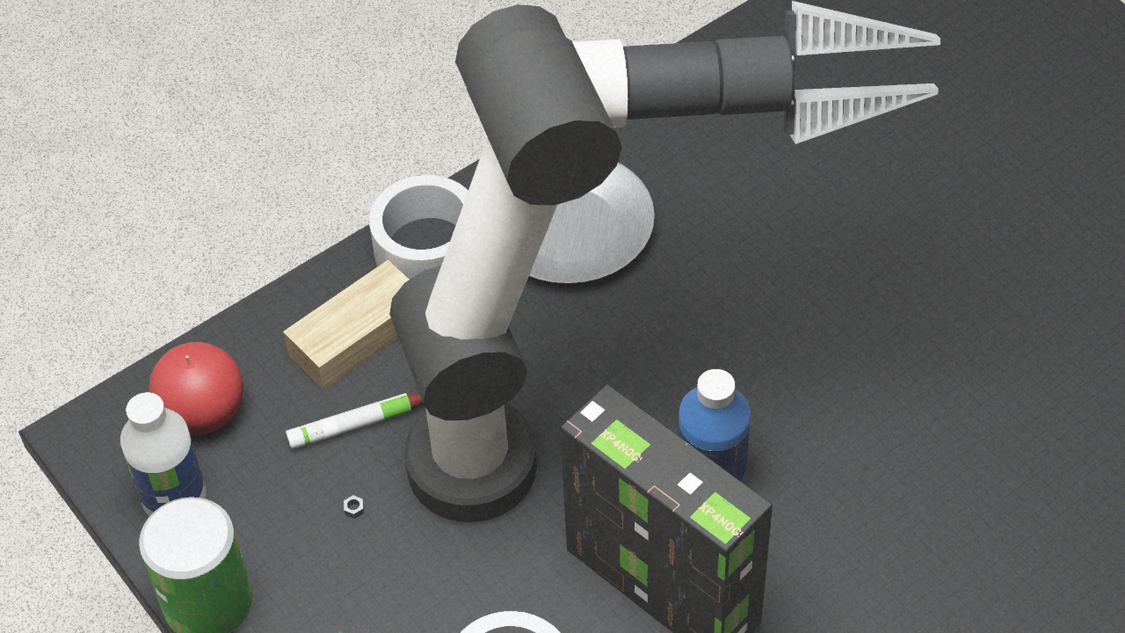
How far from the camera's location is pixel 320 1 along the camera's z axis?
3.24 m

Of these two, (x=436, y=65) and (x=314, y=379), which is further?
(x=436, y=65)

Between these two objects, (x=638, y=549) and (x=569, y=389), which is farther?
(x=569, y=389)

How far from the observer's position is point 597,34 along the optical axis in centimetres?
318.3

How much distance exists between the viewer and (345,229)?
2.97 metres

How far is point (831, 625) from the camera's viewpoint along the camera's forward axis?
1.74 metres

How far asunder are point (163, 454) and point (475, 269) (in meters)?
0.33

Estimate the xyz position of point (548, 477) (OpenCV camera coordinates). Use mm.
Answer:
(-12, 138, 1828)

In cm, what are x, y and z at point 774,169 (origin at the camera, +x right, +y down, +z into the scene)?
(20.1, -13.9, 202.6)

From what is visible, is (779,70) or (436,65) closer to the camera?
(779,70)

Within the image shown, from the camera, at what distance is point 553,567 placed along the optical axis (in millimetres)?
1776

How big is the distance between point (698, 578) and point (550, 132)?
386 millimetres

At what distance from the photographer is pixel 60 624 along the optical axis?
261.6 centimetres

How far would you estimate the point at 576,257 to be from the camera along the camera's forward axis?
6.446ft

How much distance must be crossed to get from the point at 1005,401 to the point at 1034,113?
1.116 feet

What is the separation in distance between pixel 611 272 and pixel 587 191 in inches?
16.49

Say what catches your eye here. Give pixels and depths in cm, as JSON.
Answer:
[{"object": "bottle", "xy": [160, 454], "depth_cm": 173.5}]

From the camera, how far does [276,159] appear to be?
305.4 cm
